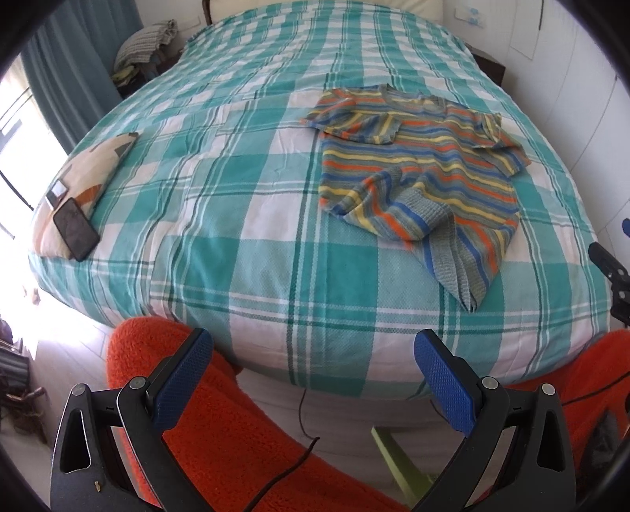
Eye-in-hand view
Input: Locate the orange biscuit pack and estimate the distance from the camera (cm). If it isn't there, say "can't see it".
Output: can't see it
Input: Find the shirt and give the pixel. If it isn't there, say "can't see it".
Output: <417, 173>
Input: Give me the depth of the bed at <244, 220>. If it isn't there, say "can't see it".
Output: Roughly 31.7 cm
